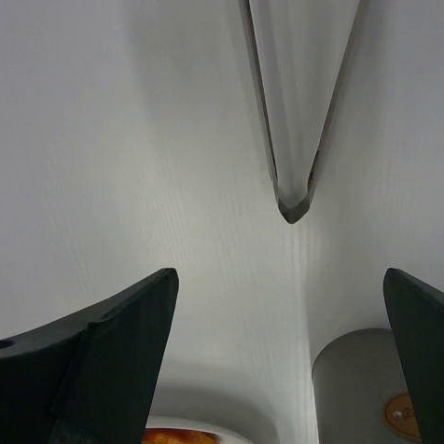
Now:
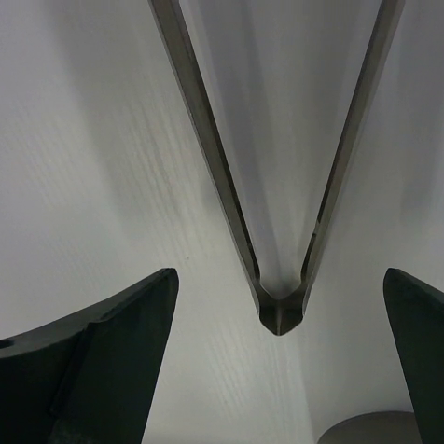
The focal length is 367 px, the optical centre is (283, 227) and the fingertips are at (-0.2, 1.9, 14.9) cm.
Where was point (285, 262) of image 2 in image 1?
[297, 173]
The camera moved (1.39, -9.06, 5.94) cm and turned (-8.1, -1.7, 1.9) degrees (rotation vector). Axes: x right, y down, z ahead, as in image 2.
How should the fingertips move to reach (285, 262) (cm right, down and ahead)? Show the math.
Match in image 1: (297, 173)
Lens distortion: small
Without the rotation = (297, 173) rotated by (8.1, 1.7, -1.9) degrees = (306, 118)
Disparity in y = 118 - 262 = -144 px
Pixels from centre = 118 - 227 = -109 px
Depth = (focal length * move down - pixels from centre * move ahead) / disparity = (367 * (-9.06) - (-109) * 5.94) / (-144) = (-3325.02 - (-647.46)) / (-144) = -2677.56 / (-144) = 18.6 cm
Right of the camera = (x - centre x) * depth / focal length = (285 - 283) * 18.6 / 367 = 0.1 cm
Down from the camera = (y - centre y) * depth / focal length = (262 - 227) * 18.6 / 367 = 1.8 cm
From the fingertips = (right, down, depth) - fingertips = (0.1, 1.8, 18.6) - (-0.2, 1.9, 14.9) = (0.3, -0.1, 3.7) cm
Between the fingers? no
